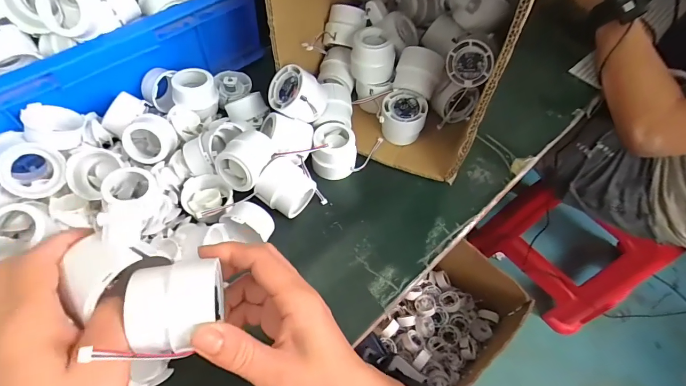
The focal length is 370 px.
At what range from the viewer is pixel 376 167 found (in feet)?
1.55

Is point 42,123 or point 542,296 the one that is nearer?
point 42,123

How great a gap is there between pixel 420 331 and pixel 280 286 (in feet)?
2.68

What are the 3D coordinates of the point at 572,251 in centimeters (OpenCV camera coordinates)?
(73.9, 19.0, 119.2)

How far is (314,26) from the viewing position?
0.47m

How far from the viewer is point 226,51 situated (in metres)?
0.52

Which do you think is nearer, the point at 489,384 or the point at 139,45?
the point at 139,45

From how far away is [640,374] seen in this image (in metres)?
1.02

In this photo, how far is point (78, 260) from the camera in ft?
0.71

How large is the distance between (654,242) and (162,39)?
0.94m

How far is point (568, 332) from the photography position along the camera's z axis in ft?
3.54

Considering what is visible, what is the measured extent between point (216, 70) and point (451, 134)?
33.7 centimetres

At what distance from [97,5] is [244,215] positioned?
261 mm

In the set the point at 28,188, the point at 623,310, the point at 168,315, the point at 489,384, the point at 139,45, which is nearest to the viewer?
the point at 168,315

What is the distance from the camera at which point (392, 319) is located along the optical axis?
975 millimetres

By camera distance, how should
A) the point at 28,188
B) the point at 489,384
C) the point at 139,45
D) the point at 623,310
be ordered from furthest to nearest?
the point at 623,310 > the point at 489,384 > the point at 139,45 > the point at 28,188

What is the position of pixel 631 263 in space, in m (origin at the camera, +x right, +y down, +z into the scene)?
(0.649, 0.159, 0.832)

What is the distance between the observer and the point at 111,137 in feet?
1.41

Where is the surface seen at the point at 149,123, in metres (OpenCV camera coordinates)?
(-0.220, -0.079, 0.420)

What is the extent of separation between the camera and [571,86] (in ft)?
1.86

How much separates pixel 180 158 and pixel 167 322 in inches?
10.26

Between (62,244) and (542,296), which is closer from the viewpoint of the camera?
(62,244)

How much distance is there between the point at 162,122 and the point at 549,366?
117.3 cm
